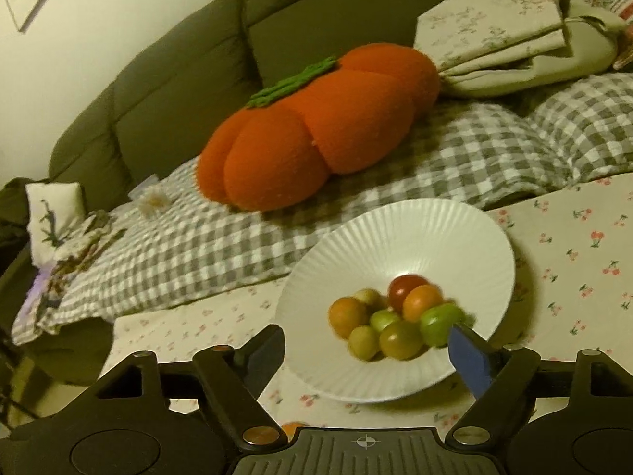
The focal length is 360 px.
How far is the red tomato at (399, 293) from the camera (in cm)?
30.6
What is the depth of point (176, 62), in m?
0.859
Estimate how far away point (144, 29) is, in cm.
93.0
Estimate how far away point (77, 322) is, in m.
0.604
